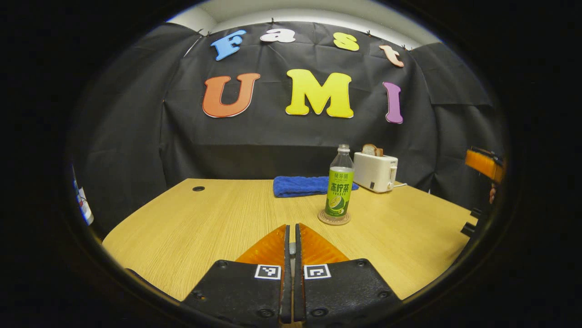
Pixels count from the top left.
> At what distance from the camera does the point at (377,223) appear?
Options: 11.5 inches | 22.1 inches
11.5 inches
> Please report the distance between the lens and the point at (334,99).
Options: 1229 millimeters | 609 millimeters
609 millimeters
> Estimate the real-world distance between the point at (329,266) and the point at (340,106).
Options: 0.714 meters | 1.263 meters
0.714 meters
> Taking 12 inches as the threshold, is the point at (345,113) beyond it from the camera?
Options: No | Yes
Yes
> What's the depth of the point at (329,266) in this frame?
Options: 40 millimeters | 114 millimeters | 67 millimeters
67 millimeters
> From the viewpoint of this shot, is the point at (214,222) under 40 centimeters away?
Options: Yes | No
Yes
